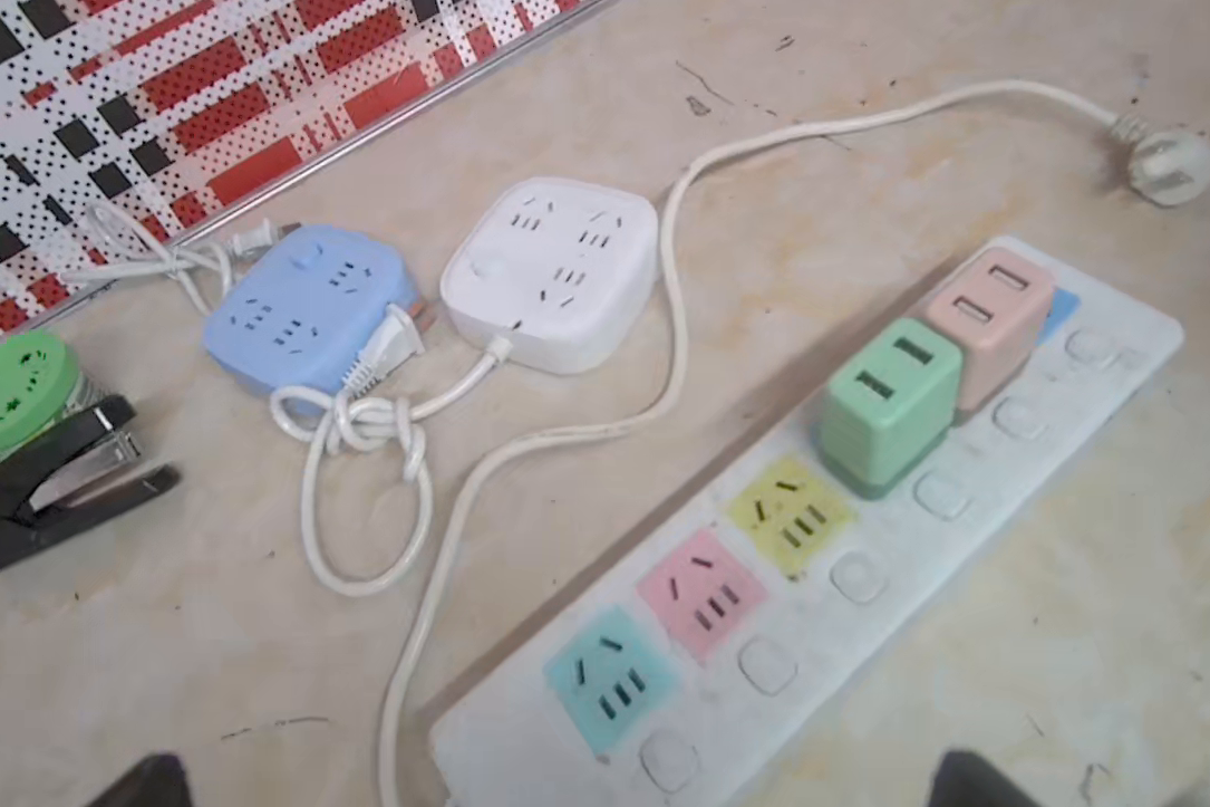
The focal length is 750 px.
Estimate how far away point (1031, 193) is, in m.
0.369
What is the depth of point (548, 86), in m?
0.524
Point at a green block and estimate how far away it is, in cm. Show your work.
Pixel: (894, 391)
Edges: (828, 467), (951, 343)
Size in pixels = √((951 − 828)² + (467 − 343)²) = 175 px
Actual size ≈ 5.5 cm
Distance from the camera = focal length × actual size ÷ size in pixels = 750 × 5.5 ÷ 175 = 23.6 cm
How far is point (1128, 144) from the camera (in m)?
0.367
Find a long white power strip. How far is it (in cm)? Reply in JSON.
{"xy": [620, 730], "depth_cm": 24.3}
